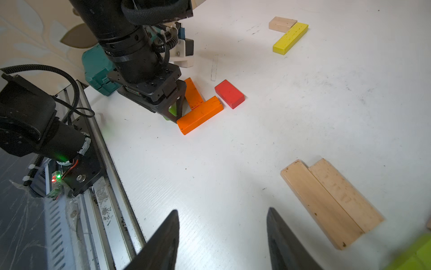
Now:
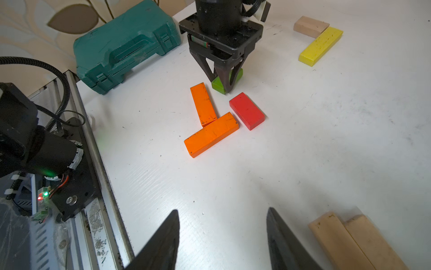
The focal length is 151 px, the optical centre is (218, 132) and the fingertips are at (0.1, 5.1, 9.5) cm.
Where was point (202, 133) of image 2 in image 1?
[191, 113]
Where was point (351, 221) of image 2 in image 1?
[314, 165]
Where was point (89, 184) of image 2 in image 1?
[96, 165]
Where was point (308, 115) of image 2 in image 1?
[281, 92]
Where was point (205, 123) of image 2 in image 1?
[194, 107]
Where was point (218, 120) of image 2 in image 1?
[205, 102]
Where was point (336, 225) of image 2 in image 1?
[301, 168]
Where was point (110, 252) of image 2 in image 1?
[115, 217]
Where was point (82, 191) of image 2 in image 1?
[90, 170]
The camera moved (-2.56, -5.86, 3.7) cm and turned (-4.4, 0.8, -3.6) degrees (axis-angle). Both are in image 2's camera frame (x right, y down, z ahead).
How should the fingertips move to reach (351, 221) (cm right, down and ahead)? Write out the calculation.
In image 1: (314, 165)
Lens distortion: small
Corrected for the turn = (314, 165) rotated by (4.4, -0.8, 3.6) degrees = (308, 159)
Parallax in y = 159 - 221 = -62 px
Pixels from centre = 159 - 132 = 27 px
Depth = (focal length · move down - pixels from centre · move ahead) / parallax = (151 · (-5.86) - 27 · 3.7) / (-62) = (-884.86 - 99.9) / (-62) = -984.76 / (-62) = 15.9 cm
Right of the camera ≈ 14.0 cm
Down from the camera ≈ 8.7 cm
From the fingertips = (right, down, depth) - fingertips = (14.0, 8.7, 15.9) - (0.1, 5.1, 9.5) = (13.9, 3.6, 6.4) cm
If I closed now, would that point be between the fingertips? no
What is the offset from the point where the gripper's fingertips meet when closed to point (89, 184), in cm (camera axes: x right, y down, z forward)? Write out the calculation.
In image 1: (96, 165)
Lens distortion: small
Corrected for the turn = (96, 165) rotated by (4.4, -0.8, 3.6) degrees = (92, 146)
Parallax in y = 146 - 184 = -38 px
Pixels from centre = 146 - 132 = 14 px
Depth = (focal length · move down - pixels from centre · move ahead) / parallax = (151 · (-5.86) - 14 · 3.7) / (-38) = (-884.86 - 51.8) / (-38) = -936.66 / (-38) = 24.6 cm
Right of the camera ≈ -21.0 cm
Down from the camera ≈ 7.9 cm
From the fingertips = (right, down, depth) - fingertips = (-21.0, 7.9, 24.6) - (0.1, 5.1, 9.5) = (-21.1, 2.8, 15.1) cm
If I closed now, would that point be between the fingertips? no
